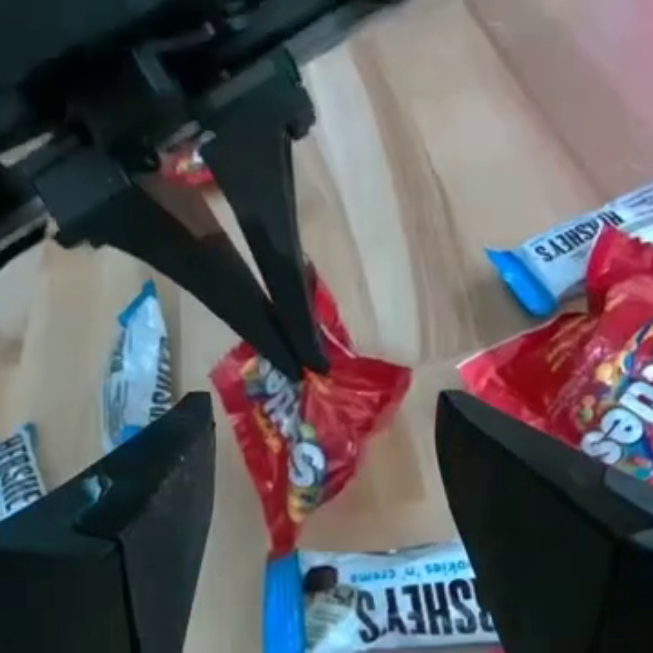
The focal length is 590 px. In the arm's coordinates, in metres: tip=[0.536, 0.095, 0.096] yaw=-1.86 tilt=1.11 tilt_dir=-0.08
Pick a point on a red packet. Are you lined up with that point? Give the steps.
Red packet: at (307, 425)
Where the gripper would land, going straight down: (425, 558)
Offset right in the image: about -0.026 m
Offset up in the image: about 0.034 m
Image right, in the arm's axes = (cos(yaw), sin(yaw)) = (cos(-1.86), sin(-1.86)) = (-0.285, -0.958)
Image up, in the arm's axes = (-sin(yaw), cos(yaw)) = (0.958, -0.285)
Move = offset right * image right + offset up * image up = -0.026 * (-0.285, -0.958) + 0.034 * (0.958, -0.285) = (0.040, 0.015) m
Target = tip + move = (0.536, 0.095) + (0.040, 0.015) = (0.576, 0.110) m
Distance to move = sqrt(0.040^2 + 0.015^2) = 0.043 m
Lined up (within 0.02 m)? 0.043 >= 0.02, so no
